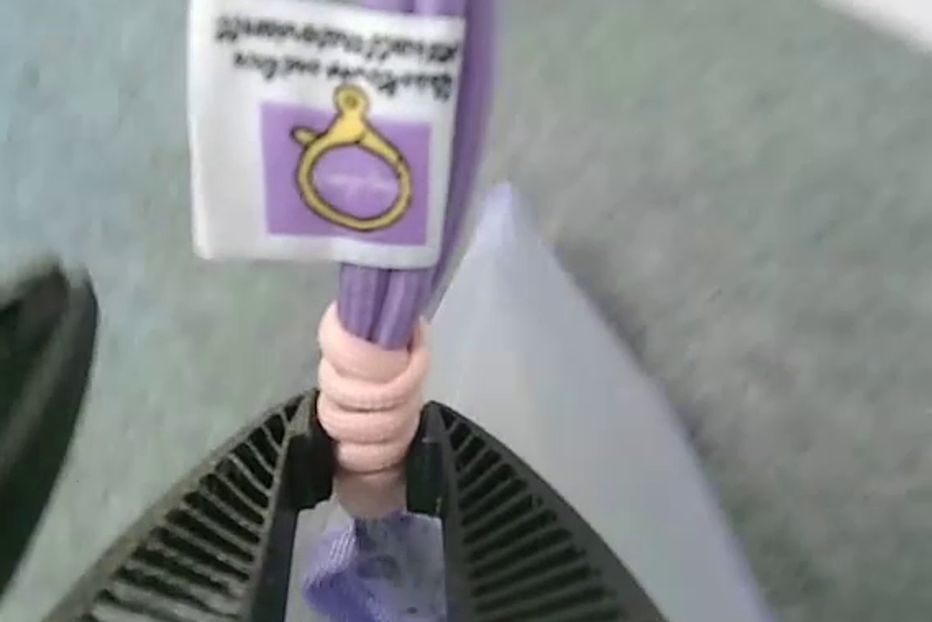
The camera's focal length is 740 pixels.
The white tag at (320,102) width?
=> Somewhere near 2.9 cm.
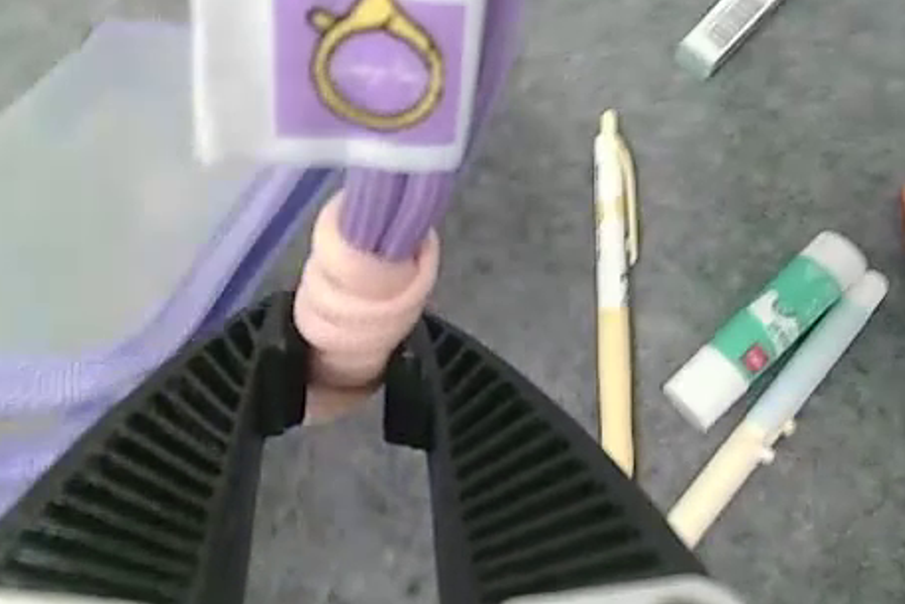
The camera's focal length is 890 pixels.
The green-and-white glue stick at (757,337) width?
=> Somewhere near 1.9 cm.
